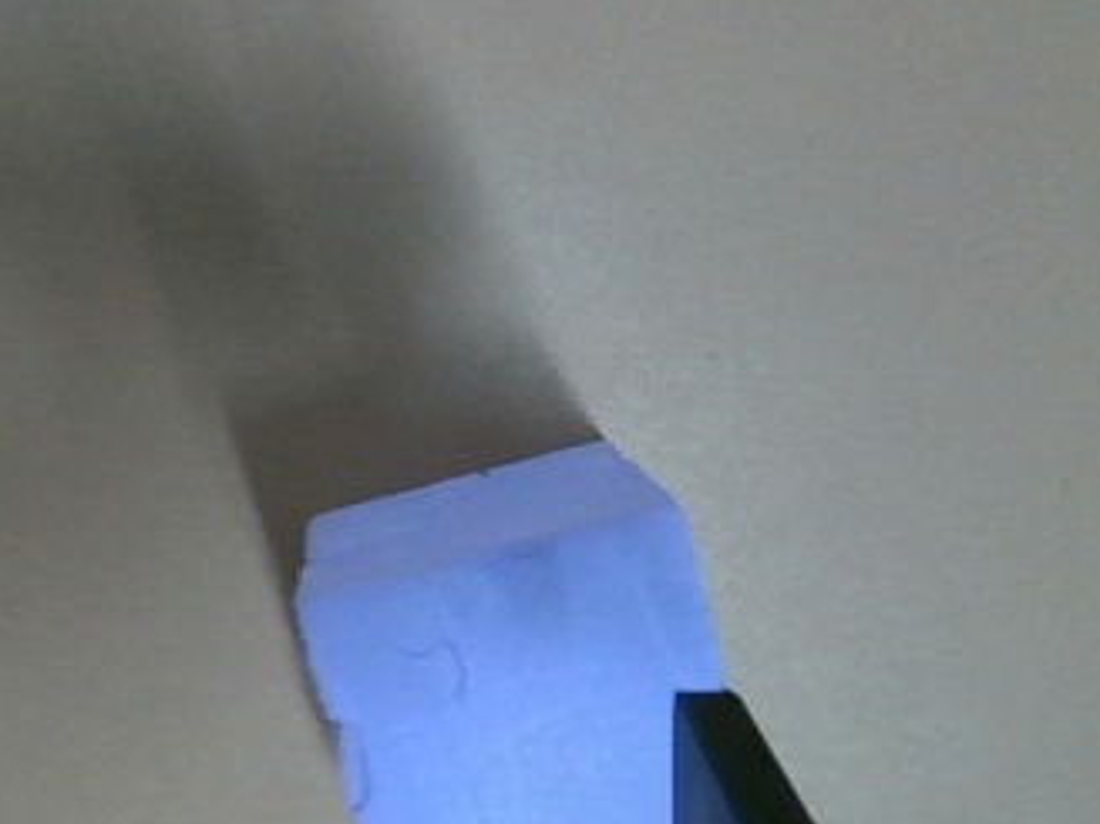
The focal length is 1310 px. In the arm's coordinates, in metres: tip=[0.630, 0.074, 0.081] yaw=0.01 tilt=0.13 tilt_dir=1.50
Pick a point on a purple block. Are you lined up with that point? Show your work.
Purple block: at (499, 623)
Where the gripper would land: (300, 647)
Offset right in the image ≈ 0.029 m
Offset up in the image ≈ 0.004 m
Image right, in the arm's axes = (cos(yaw), sin(yaw)) = (cos(0.01), sin(0.01)) = (1.000, 0.010)
Image up, in the arm's axes = (-sin(yaw), cos(yaw)) = (-0.010, 1.000)
Move = offset right × image right + offset up × image up = 0.029 × (1.000, 0.010) + 0.004 × (-0.010, 1.000) = (0.029, 0.004) m
Goal = tip + move = (0.630, 0.074) + (0.029, 0.004) = (0.659, 0.078) m
Distance to move = √(0.029² + 0.004²) = 0.029 m
Lined up (within 0.02 m)? 0.029 ≥ 0.02, so no
